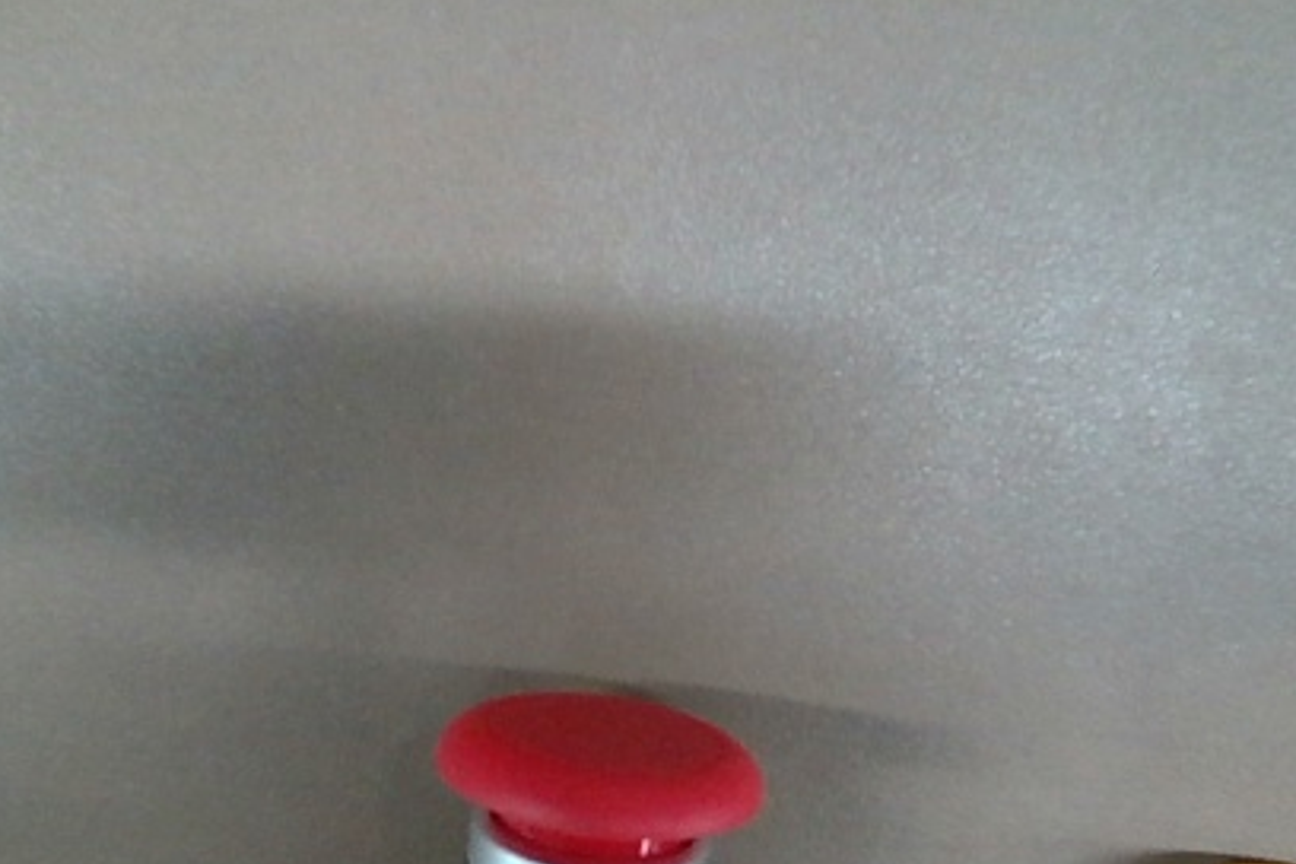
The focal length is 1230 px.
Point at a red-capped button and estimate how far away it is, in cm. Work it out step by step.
Location: (601, 783)
Edges: (449, 783), (760, 783)
Span in pixels = 760 − 449 = 311 px
True span ≈ 3.6 cm
Depth = focal length × true span / span in pixels = 1230 × 3.6 / 311 = 14.2 cm
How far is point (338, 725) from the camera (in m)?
0.173
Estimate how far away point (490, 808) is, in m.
0.137
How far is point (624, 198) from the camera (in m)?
0.156
